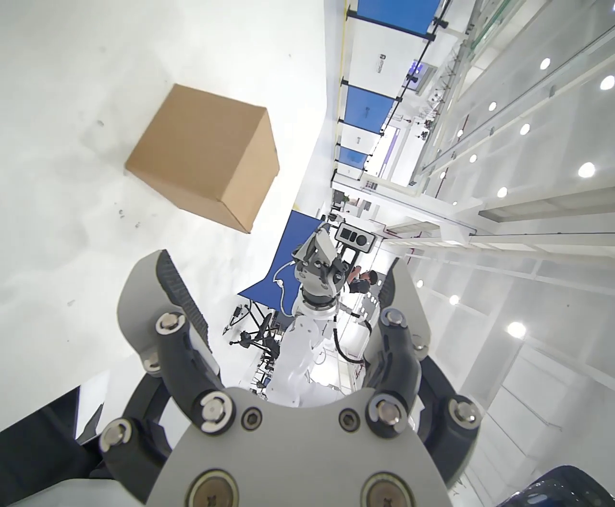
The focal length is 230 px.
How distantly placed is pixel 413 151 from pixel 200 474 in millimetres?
7972

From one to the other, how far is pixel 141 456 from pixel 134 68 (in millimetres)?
211

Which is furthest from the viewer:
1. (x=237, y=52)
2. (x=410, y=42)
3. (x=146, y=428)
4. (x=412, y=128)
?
(x=412, y=128)

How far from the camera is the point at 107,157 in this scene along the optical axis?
15.0 centimetres

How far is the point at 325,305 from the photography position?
0.39m

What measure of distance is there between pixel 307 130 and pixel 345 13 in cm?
346.5

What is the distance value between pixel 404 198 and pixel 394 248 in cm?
216.1

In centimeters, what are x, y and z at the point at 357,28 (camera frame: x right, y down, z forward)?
(74.7, -300.2, 279.7)

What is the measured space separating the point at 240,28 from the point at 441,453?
1.148 feet

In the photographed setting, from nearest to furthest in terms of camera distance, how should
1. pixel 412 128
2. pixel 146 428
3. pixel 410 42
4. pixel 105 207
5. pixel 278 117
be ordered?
pixel 146 428 → pixel 105 207 → pixel 278 117 → pixel 410 42 → pixel 412 128

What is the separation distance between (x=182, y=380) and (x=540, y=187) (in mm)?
5978

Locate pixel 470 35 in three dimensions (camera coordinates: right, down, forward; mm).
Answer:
(3975, -5230, 4795)

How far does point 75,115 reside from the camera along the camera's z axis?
0.12 meters

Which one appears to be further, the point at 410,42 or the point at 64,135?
the point at 410,42

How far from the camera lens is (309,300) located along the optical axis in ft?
1.30

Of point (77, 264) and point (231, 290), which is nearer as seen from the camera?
point (77, 264)

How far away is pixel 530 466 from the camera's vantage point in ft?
12.21

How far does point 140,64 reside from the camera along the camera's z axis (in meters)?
0.14

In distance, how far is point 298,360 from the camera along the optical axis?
18.59 inches

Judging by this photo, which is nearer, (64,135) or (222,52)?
(64,135)

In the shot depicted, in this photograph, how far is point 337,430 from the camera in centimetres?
5.7

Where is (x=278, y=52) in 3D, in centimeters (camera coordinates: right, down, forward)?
(-3.0, -29.3, 31.1)

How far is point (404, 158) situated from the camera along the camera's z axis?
6637mm
